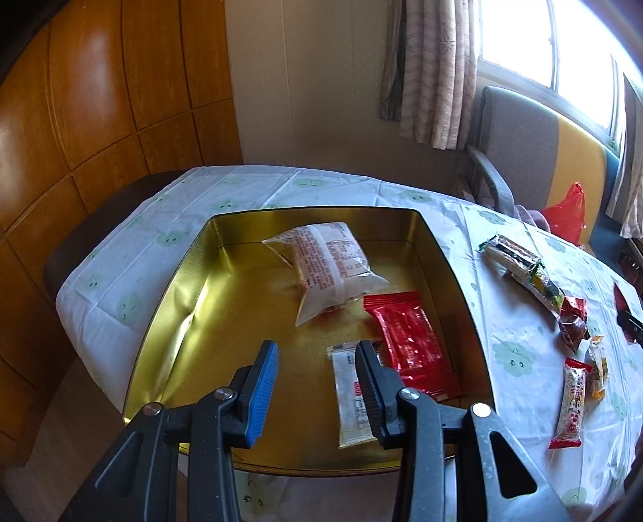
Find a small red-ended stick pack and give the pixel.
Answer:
(571, 406)

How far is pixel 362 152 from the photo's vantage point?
1.269 meters

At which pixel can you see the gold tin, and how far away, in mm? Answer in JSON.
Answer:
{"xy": [193, 281], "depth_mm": 263}

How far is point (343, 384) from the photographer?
186mm

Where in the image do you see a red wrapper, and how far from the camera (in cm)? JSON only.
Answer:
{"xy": [410, 345], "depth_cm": 19.8}

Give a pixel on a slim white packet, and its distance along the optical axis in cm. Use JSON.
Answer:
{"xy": [350, 402], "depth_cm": 17.4}

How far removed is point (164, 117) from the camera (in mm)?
881

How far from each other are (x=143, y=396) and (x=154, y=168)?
1.240 m

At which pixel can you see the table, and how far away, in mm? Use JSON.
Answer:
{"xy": [249, 189], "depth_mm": 467}

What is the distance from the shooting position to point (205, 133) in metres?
1.199

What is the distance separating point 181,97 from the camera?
35.72 inches

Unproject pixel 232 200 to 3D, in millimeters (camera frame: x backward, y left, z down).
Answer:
(-436, 159, -152)

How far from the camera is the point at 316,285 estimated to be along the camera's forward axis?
0.215 meters

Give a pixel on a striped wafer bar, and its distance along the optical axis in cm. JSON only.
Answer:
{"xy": [510, 251], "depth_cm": 27.2}

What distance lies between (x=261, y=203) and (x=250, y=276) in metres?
0.176

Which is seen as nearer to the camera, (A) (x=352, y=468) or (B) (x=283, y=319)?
(A) (x=352, y=468)

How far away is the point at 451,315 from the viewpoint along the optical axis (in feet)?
0.675

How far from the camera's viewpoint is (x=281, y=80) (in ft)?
3.633

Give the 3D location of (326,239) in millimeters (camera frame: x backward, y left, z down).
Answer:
(-239, -11, -40)

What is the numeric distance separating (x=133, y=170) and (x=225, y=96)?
0.807 meters

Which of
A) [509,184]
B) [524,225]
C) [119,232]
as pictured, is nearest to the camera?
[524,225]

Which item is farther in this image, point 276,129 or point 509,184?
point 276,129

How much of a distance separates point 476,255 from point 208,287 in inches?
14.69
